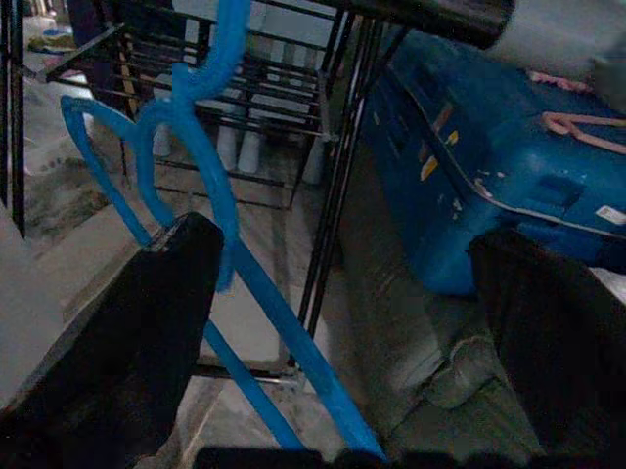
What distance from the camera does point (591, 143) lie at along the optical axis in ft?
1.439

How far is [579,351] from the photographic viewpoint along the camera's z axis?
0.216 feet

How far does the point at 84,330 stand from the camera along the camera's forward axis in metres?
0.062

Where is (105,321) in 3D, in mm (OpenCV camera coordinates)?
(-33, 15, 63)

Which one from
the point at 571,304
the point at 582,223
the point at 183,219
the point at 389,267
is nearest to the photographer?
the point at 571,304

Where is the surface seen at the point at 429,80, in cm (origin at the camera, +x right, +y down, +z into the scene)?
(17.8, -22.8, 60.5)

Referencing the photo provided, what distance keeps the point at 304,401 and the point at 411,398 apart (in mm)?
309

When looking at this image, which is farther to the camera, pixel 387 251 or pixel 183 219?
pixel 387 251

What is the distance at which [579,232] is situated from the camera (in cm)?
46.4

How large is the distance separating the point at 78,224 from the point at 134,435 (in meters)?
1.246

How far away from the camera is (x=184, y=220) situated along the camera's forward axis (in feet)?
0.302

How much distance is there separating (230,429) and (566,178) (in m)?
0.717

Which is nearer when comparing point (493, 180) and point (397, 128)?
point (493, 180)

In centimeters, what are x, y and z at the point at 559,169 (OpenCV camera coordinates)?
(25.9, -6.3, 41.5)

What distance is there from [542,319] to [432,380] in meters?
0.558

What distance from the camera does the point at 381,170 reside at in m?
0.733

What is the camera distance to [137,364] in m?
0.060

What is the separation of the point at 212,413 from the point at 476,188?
2.160 ft

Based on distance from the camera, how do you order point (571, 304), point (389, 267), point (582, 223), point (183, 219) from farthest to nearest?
1. point (389, 267)
2. point (582, 223)
3. point (183, 219)
4. point (571, 304)

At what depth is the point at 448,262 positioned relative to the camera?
0.536 metres

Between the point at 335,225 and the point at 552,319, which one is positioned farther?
the point at 335,225

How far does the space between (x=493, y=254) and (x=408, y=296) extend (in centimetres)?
54.4

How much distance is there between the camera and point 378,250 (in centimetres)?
71.4
